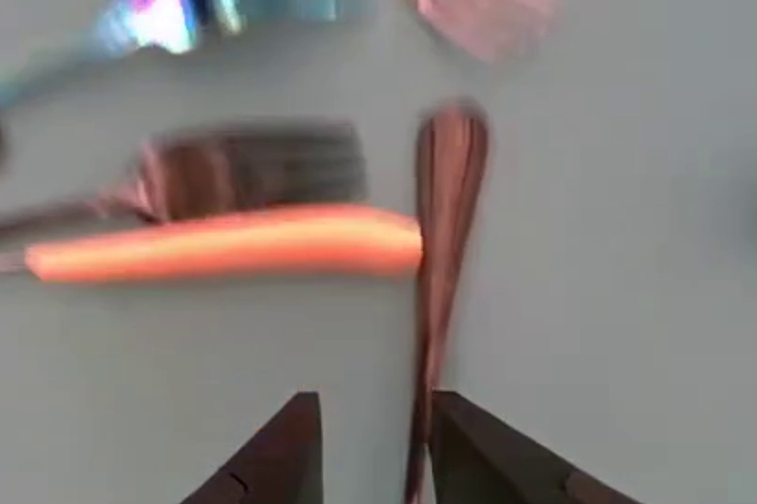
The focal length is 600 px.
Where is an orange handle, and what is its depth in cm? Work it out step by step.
Position in the image: (300, 239)
Endpoints: (28, 248), (419, 238)
Size in the image = √((419 - 28)² + (248 - 238)²) = 391 px
Real size ≈ 11.9 cm
Distance = focal length · real size / size in the image = 600 · 11.9 / 391 = 18.3 cm
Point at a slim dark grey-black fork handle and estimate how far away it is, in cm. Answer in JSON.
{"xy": [455, 135], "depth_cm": 17.6}
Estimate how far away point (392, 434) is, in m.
0.18
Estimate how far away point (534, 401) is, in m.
0.17
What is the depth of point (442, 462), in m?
0.10
